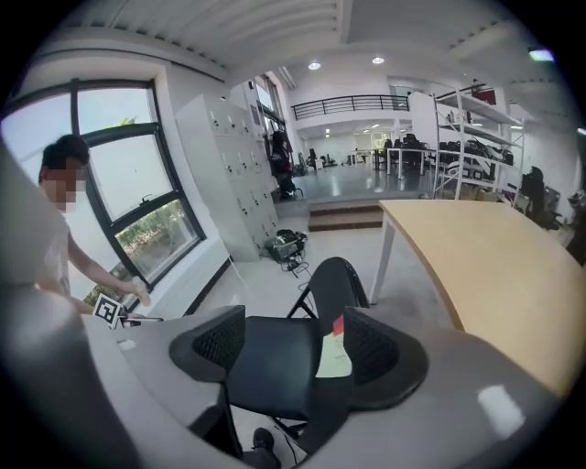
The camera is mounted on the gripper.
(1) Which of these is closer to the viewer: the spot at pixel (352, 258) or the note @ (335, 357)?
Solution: The note @ (335, 357)
